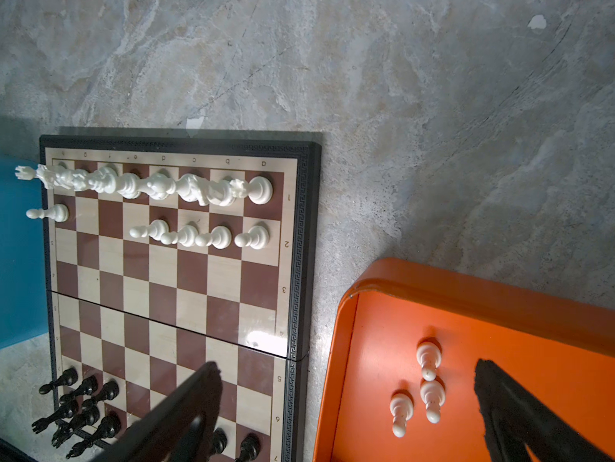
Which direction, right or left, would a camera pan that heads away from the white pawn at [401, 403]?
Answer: Left.
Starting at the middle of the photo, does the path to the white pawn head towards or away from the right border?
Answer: Towards.
